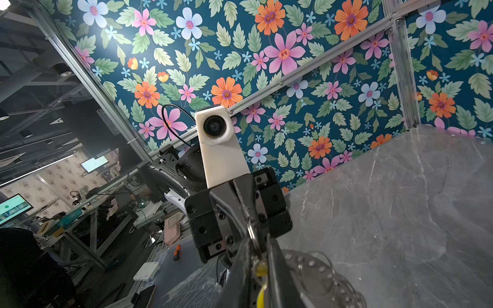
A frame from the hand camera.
Are my finger tips less than 40 mm off from the yellow-tagged key @ (261, 268)?
yes
